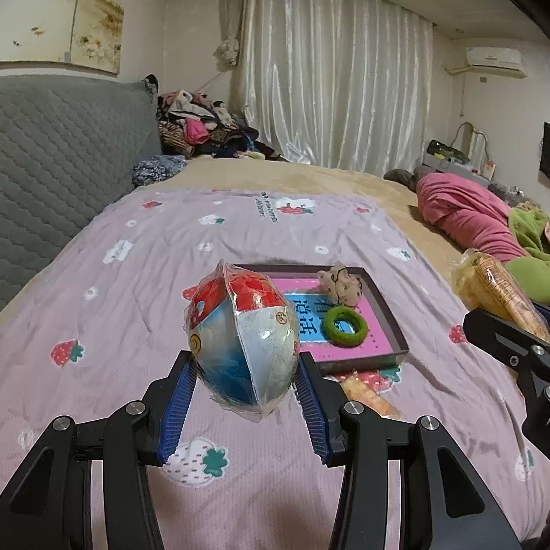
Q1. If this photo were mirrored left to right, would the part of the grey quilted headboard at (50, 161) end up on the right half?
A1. Yes.

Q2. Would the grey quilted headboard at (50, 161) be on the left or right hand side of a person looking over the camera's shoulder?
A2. Left.

